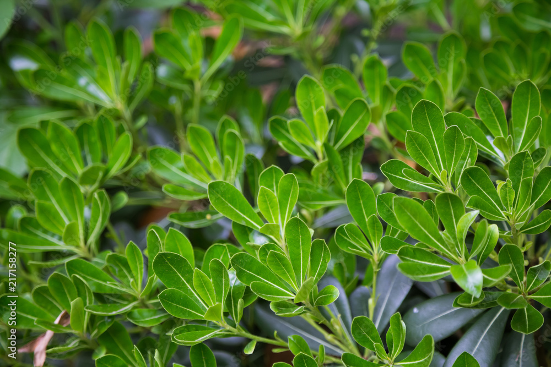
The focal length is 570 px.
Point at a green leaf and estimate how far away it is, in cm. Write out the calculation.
Pixel: (436, 318)
Opposite edges: (406, 328), (481, 310)
Apparent size = √((481 − 406)² + (328 − 310)²) = 77 px
Physical size ≈ 5.1 cm
Depth = focal length × physical size ÷ apparent size = 570 × 5.1 ÷ 77 = 37.8 cm
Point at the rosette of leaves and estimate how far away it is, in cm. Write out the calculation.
Pixel: (88, 70)
Opposite edges: (10, 59), (153, 78)
Apparent size = √((153 − 10)² + (78 − 59)²) = 144 px
Physical size ≈ 12.9 cm
Depth = focal length × physical size ÷ apparent size = 570 × 12.9 ÷ 144 = 51.1 cm
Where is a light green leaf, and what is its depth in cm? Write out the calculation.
Pixel: (523, 110)
Opposite edges: (515, 151), (530, 81)
Apparent size = √((530 − 515)² + (151 − 81)²) = 72 px
Physical size ≈ 4.6 cm
Depth = focal length × physical size ÷ apparent size = 570 × 4.6 ÷ 72 = 36.4 cm
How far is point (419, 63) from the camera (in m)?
0.457
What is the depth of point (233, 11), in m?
0.521
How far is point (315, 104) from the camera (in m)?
0.412
